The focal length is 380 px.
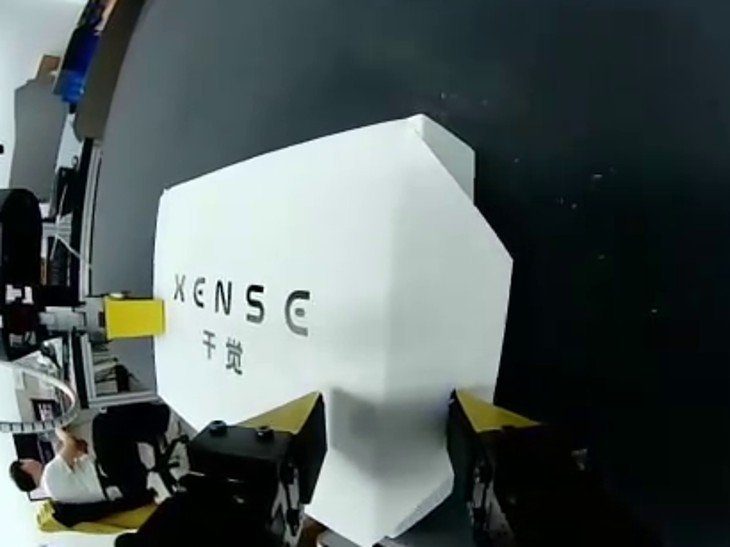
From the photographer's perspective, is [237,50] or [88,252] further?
[88,252]

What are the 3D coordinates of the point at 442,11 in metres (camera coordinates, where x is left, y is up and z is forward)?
(-0.034, 0.120, 0.139)

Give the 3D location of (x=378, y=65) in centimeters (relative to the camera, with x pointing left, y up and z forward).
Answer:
(-0.5, 10.0, 16.1)

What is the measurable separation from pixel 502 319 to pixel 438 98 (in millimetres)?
91

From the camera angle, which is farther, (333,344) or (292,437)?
(333,344)

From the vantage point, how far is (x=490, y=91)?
0.126 m

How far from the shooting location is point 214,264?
17.2 cm

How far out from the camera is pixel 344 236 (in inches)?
4.43

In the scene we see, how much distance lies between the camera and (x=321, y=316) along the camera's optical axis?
11.6 centimetres

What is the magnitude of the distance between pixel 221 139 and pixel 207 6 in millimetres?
231

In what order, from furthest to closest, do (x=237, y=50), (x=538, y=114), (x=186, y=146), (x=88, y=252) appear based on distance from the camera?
(x=88, y=252) > (x=186, y=146) > (x=237, y=50) > (x=538, y=114)

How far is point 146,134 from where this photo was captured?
38.3cm

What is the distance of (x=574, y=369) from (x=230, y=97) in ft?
0.908

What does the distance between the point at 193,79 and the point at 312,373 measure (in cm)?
32.6

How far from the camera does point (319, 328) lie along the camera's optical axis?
116 millimetres

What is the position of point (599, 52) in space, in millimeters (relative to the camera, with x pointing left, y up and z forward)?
(-83, 80, 98)

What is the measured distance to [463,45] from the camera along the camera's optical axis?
0.133 metres

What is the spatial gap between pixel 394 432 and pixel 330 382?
0.083 feet

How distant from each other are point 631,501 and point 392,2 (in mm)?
242

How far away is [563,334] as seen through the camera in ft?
0.355

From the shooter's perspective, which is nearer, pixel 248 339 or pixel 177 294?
pixel 248 339

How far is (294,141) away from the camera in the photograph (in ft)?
0.643

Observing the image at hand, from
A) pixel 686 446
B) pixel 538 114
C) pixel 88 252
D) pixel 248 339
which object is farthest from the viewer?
pixel 88 252
